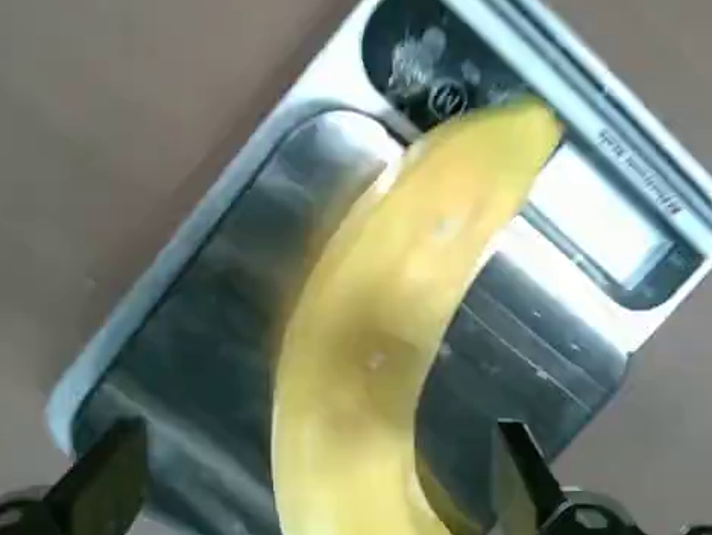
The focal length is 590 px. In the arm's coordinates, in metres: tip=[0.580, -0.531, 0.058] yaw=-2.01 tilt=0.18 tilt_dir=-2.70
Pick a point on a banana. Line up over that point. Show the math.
Banana: pixel (375, 368)
Going straight down, the gripper lands at: (322, 421)
Error right in the image ≈ 0.016 m
Error up in the image ≈ 0.014 m
Image right, in the arm's axes = (cos(yaw), sin(yaw)) = (cos(-2.01), sin(-2.01)) = (-0.425, -0.905)
Image up, in the arm's axes = (-sin(yaw), cos(yaw)) = (0.905, -0.425)
Move = error right × image right + error up × image up = 0.016 × (-0.425, -0.905) + 0.014 × (0.905, -0.425) = (0.006, -0.020) m
Goal = tip + move = (0.580, -0.531) + (0.006, -0.020) = (0.586, -0.551) m
Length of the move = √(0.006² + (-0.020)²) = 0.021 m
Lined up before moving (within 0.02 m)? 0.021 ≥ 0.02, so no
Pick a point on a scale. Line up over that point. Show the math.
Scale: pixel (207, 321)
Going straight down, the gripper lands at: (322, 421)
Error right in the image ≈ -0.033 m
Error up in the image ≈ 0.018 m
Image right, in the arm's axes = (cos(yaw), sin(yaw)) = (cos(-2.01), sin(-2.01)) = (-0.425, -0.905)
Image up, in the arm's axes = (-sin(yaw), cos(yaw)) = (0.905, -0.425)
Move = error right × image right + error up × image up = -0.033 × (-0.425, -0.905) + 0.018 × (0.905, -0.425) = (0.030, 0.022) m
Goal = tip + move = (0.580, -0.531) + (0.030, 0.022) = (0.610, -0.509) m
Length of the move = √(0.030² + 0.022²) = 0.037 m
Lined up before moving (within 0.02 m)? 0.037 ≥ 0.02, so no
